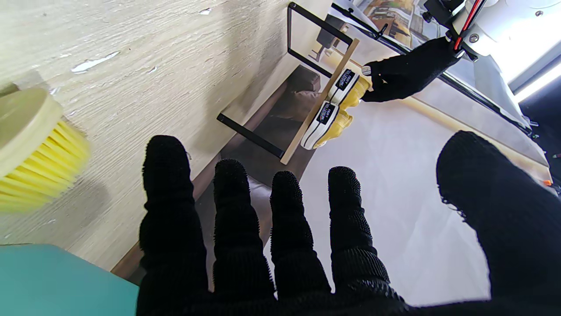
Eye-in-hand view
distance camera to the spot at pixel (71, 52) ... 17 centimeters.
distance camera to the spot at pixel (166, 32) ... 24 centimeters.
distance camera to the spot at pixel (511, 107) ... 99 centimeters.
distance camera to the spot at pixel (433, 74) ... 37 centimeters.
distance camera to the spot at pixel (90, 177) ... 26 centimeters.
